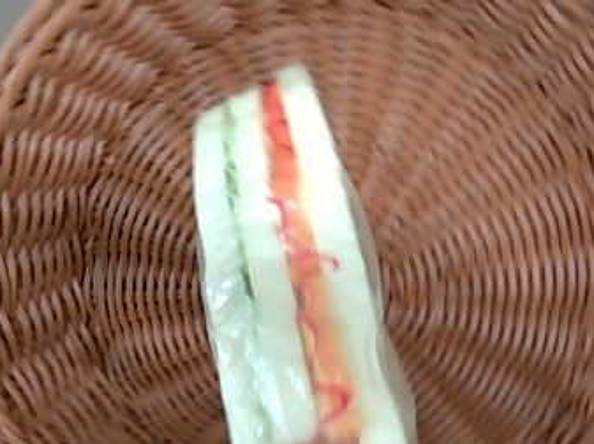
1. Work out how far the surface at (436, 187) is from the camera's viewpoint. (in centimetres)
28.3 centimetres or so.
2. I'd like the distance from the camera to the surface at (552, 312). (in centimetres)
28.0 centimetres or so.
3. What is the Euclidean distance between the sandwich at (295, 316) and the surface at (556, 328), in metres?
That's roughly 0.140 metres.
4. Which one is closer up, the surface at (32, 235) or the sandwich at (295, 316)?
The sandwich at (295, 316) is in front.
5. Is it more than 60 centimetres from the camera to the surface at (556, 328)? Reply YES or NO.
NO
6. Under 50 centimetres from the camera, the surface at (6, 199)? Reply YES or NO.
YES
